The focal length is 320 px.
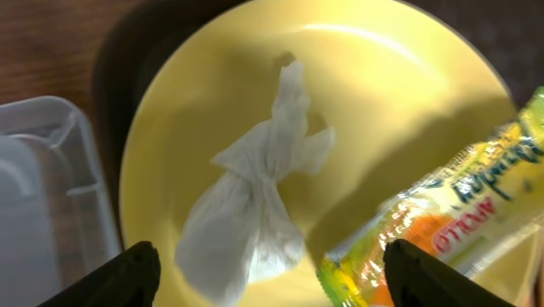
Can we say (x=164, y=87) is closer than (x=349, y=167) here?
Yes

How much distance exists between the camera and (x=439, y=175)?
0.142 meters

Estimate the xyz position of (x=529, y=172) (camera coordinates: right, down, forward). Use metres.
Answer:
(0.111, 0.008, 0.135)

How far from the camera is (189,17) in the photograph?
16.5 cm

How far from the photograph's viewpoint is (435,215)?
14.3 cm

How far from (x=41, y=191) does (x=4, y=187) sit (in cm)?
1.7

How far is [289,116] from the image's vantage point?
0.148 m

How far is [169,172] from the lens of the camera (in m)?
0.142

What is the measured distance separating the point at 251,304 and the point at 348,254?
4.9 centimetres

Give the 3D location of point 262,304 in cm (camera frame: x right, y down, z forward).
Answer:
(-0.4, 6.8, 14.4)

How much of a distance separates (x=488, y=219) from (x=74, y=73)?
208 millimetres

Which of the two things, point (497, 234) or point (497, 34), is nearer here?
point (497, 234)

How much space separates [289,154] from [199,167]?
42mm

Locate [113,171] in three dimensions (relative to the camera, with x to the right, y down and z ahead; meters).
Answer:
(-0.075, 0.008, 0.148)

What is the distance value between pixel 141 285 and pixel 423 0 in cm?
19.4

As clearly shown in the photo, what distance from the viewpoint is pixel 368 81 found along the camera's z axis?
0.162 meters

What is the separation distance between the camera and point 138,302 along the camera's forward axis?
8.4cm

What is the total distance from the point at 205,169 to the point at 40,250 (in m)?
0.084

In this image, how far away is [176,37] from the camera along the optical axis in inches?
6.40

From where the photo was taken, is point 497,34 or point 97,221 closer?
point 97,221

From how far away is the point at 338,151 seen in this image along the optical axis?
159 mm
